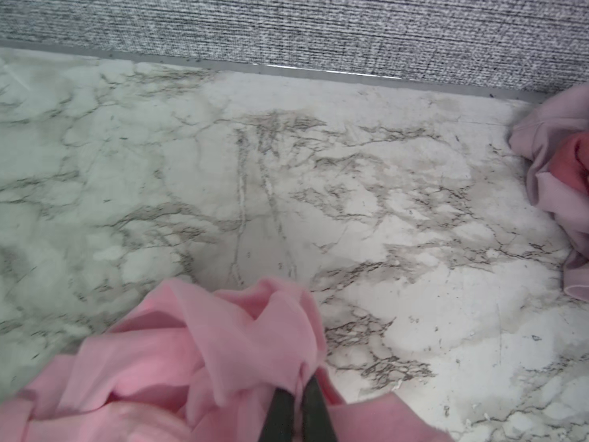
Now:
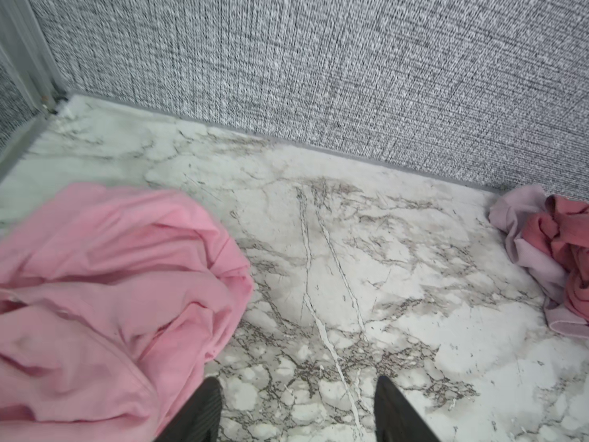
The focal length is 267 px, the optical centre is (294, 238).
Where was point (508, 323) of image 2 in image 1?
[502, 287]
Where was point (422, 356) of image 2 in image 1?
[368, 331]
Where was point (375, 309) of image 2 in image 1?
[318, 277]
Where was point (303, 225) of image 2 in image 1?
[241, 178]
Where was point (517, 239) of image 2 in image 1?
[541, 172]
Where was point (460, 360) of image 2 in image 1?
[419, 336]
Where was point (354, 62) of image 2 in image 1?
out of view
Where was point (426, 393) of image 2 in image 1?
[365, 373]
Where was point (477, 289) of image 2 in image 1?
[465, 245]
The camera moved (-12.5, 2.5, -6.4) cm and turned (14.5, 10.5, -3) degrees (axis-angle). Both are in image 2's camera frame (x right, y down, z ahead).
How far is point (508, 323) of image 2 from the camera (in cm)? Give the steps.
Match in image 1: (502, 287)
Lens distortion: small, but non-square pixels can throw off triangulation
Depth by eye ≈ 35.1 cm
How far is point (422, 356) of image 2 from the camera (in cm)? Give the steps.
Match in image 1: (368, 331)
Lens distortion: small, but non-square pixels can throw off triangulation
Depth by eye ≈ 30.1 cm
